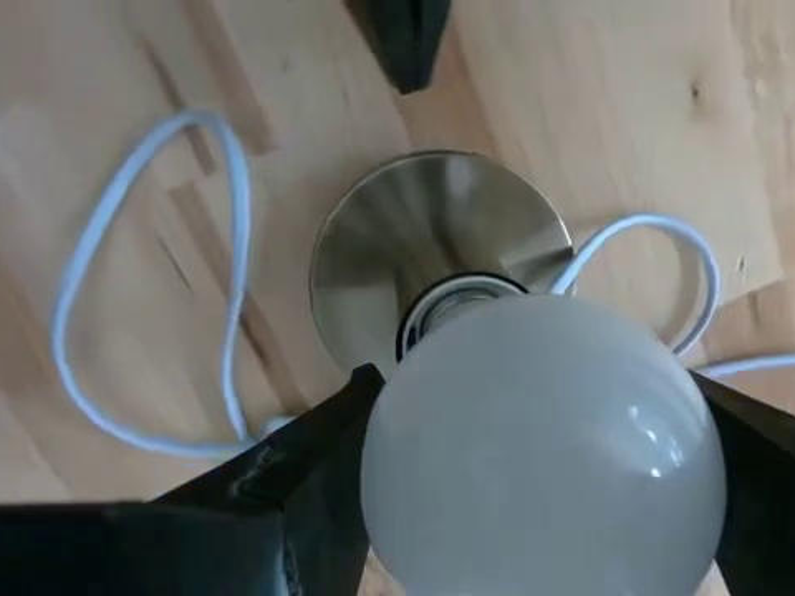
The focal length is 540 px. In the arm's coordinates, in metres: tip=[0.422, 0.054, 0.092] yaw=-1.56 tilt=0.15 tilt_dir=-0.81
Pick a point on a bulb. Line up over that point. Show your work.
Bulb: at (544, 479)
Where the gripper would land: (529, 391)
Error right in the image ≈ -0.005 m, ignoring height (the point only appears right of the landing spot because of the viewpoint)
Error up in the image ≈ 0.004 m
Image right, in the arm's axes = (cos(yaw), sin(yaw)) = (cos(-1.56), sin(-1.56)) = (0.011, -1.000)
Image up, in the arm's axes = (-sin(yaw), cos(yaw)) = (1.000, 0.011)
Move = error right × image right + error up × image up = -0.005 × (0.011, -1.000) + 0.004 × (1.000, 0.011) = (0.004, 0.005) m
Target = tip + move = (0.422, 0.054) + (0.004, 0.005) = (0.426, 0.059) m
Distance to move = √(0.004² + 0.005²) = 0.006 m
Lined up before moving (within 0.02 m)? 0.006 < 0.02, so yes
